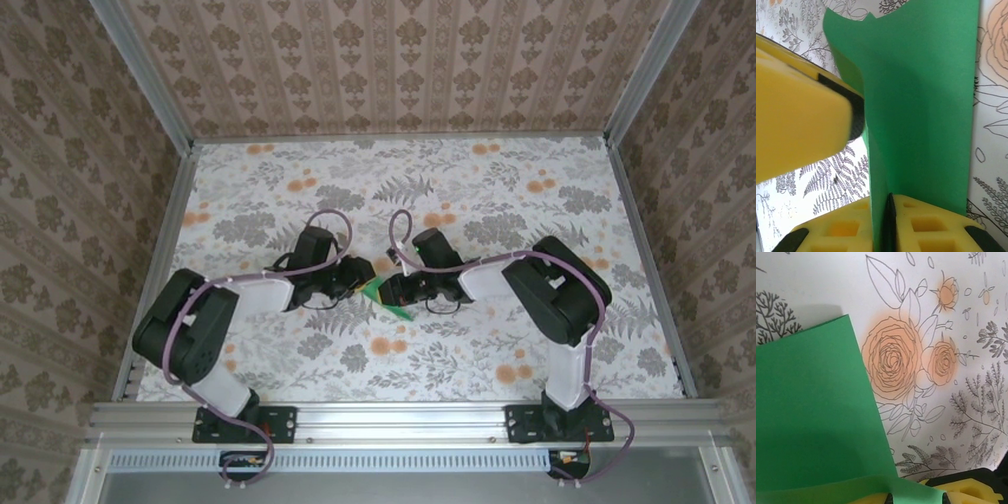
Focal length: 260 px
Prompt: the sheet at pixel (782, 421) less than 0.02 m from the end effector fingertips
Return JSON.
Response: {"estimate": false}

